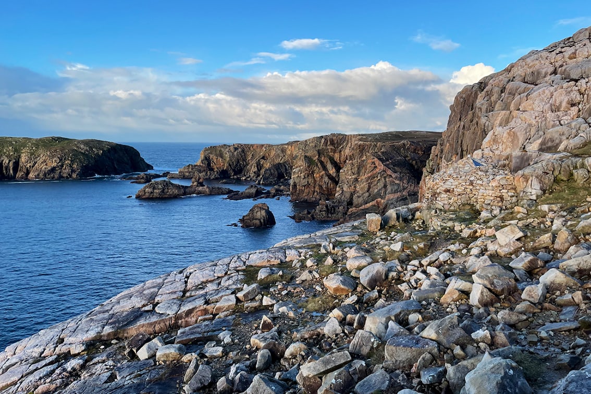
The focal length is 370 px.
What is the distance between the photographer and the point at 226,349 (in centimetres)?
1173

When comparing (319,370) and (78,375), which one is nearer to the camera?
(319,370)

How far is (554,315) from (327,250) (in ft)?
34.0

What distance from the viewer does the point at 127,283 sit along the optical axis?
44938mm

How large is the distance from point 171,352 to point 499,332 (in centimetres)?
943

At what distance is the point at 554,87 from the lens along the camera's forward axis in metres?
20.9

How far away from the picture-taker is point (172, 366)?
38.1 ft

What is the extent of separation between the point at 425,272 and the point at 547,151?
10529 mm

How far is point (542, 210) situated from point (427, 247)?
4.86m

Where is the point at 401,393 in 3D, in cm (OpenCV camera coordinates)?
(196, 365, 696)

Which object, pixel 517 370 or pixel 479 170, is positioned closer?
pixel 517 370

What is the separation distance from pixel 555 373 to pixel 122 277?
48604 mm

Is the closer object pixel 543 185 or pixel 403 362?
pixel 403 362

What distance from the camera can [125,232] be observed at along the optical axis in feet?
238

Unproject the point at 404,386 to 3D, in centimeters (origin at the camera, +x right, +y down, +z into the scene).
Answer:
(220, 382, 754)

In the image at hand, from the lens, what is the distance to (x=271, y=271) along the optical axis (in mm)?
16922

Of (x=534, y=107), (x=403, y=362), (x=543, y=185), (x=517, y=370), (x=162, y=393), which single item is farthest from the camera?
(x=534, y=107)

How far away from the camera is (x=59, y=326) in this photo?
1639 centimetres

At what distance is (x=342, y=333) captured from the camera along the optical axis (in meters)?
10.8

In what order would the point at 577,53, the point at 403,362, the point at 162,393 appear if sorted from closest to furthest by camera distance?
the point at 403,362 < the point at 162,393 < the point at 577,53

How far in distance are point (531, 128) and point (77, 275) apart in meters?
51.0

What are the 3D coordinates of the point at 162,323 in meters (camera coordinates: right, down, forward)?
(-5.14, 4.90, 14.48)

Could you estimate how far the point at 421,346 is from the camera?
8.23 meters
